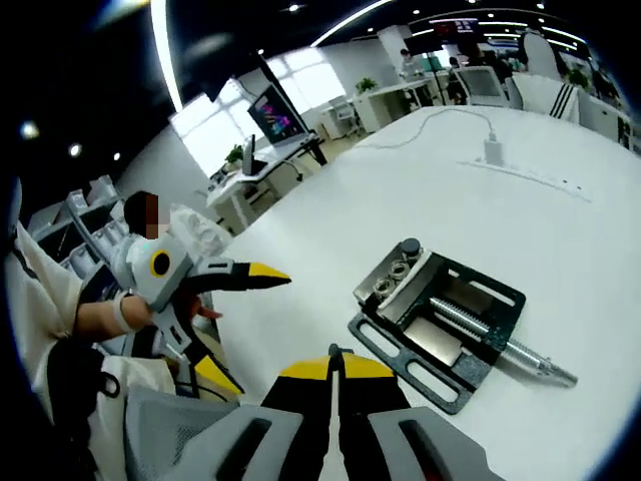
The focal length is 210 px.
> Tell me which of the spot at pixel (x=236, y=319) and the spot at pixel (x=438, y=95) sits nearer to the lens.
the spot at pixel (x=236, y=319)
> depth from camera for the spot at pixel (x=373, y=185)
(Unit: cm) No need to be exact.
45 centimetres
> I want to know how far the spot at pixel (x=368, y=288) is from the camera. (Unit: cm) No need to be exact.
21 centimetres
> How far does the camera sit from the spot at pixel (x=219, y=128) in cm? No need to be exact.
320 centimetres
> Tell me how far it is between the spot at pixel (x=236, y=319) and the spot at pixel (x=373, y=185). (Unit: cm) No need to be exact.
39 centimetres
